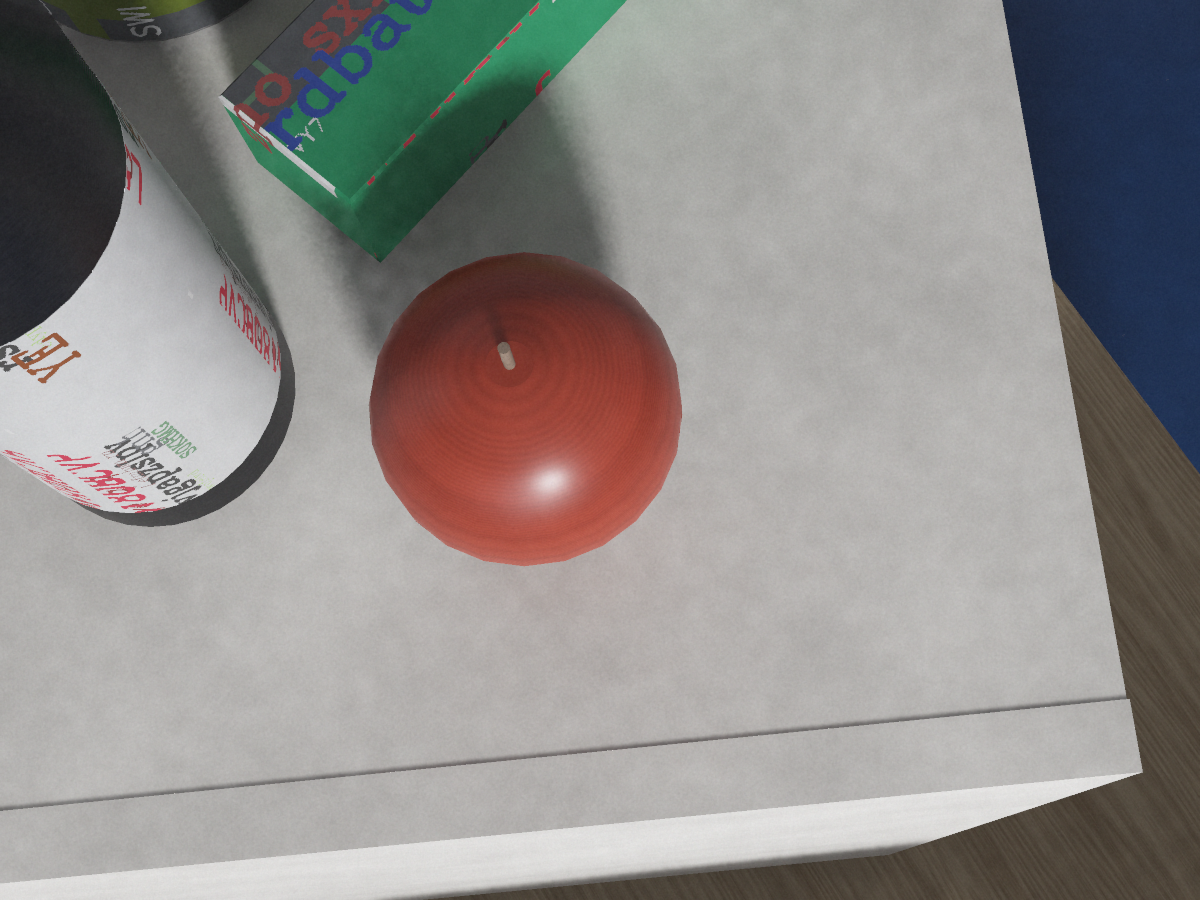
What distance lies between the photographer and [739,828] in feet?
1.494

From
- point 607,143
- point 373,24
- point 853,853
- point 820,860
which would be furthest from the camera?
point 820,860

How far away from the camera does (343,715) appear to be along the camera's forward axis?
0.389m

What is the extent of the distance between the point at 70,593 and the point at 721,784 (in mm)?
163

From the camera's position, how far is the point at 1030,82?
1.869 m

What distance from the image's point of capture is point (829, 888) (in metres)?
0.904

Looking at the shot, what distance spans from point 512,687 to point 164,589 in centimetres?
8.8

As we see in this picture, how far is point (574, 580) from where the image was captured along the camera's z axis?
1.293 ft

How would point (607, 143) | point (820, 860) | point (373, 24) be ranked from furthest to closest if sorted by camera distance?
point (820, 860), point (607, 143), point (373, 24)

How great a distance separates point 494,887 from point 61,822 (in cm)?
44.7

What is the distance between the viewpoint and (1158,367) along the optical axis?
1.770 m

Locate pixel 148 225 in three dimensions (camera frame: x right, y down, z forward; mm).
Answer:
(-83, -41, 304)

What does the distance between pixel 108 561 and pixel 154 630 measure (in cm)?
2.1

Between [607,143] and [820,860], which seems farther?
[820,860]

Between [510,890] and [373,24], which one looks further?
[510,890]

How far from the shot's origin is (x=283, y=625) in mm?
396

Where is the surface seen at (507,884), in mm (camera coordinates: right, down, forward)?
(-43, 204, 778)

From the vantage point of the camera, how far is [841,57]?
427mm

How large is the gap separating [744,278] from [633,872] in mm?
439

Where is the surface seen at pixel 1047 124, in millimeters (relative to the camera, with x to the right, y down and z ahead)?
(501, -364, 1854)

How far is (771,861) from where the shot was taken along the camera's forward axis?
81.6 centimetres

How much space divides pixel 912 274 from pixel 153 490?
0.189 metres
